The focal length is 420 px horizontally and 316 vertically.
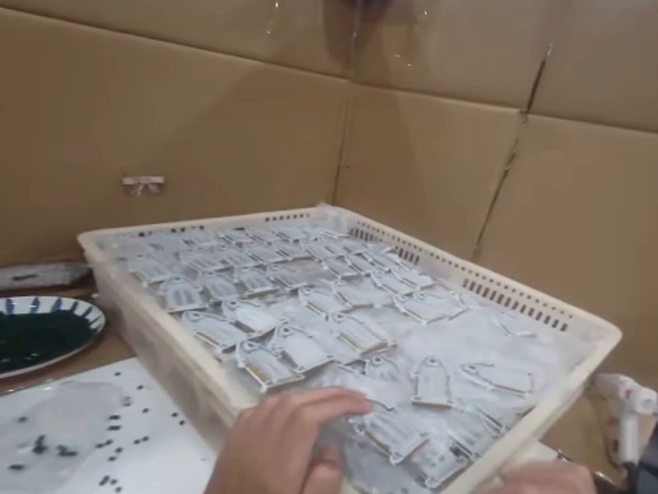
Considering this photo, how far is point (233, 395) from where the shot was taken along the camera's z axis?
34.1 centimetres

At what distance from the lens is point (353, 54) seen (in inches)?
28.44

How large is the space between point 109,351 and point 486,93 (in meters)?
0.651

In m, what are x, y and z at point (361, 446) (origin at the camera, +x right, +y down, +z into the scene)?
(0.025, 0.196, 0.307)

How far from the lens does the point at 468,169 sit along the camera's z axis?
23.74 inches

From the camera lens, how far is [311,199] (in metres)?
0.839

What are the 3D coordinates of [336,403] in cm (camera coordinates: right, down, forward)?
(0.7, 13.9, 28.2)

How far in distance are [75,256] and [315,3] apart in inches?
23.19

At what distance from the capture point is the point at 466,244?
64.9 centimetres

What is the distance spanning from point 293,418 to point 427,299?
0.313 meters

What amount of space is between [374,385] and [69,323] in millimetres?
448

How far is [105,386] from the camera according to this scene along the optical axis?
1.755 ft

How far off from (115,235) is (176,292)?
0.209m

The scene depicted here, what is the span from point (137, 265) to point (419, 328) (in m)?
0.344

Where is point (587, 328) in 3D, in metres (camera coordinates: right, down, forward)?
(0.342, 0.144, 0.487)

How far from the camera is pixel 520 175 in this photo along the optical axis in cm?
53.8

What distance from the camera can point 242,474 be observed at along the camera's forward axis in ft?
0.883

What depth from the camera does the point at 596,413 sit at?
46.7cm
